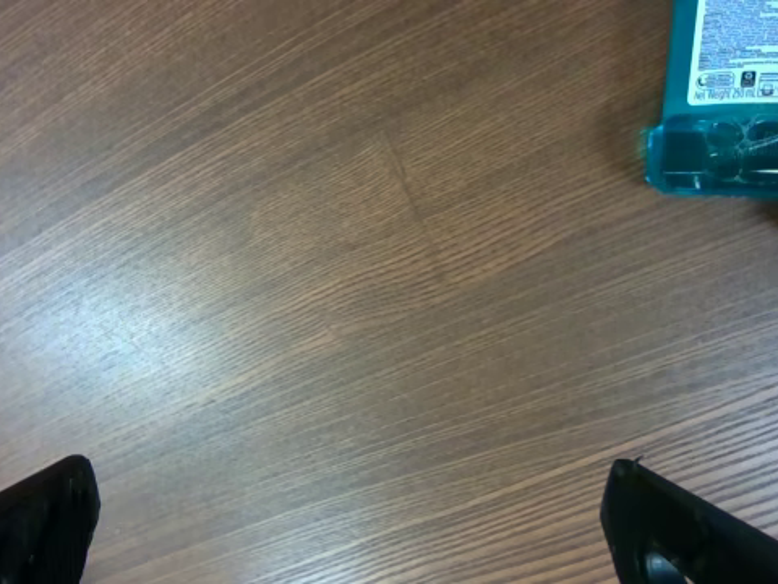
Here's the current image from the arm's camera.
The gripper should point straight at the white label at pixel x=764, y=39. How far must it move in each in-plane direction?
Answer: right: 0.184 metres; up: 0.076 metres
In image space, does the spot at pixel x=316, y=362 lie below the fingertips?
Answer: no
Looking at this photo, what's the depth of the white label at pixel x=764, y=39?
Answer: 0.232 metres
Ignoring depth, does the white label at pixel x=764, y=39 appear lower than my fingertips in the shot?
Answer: no
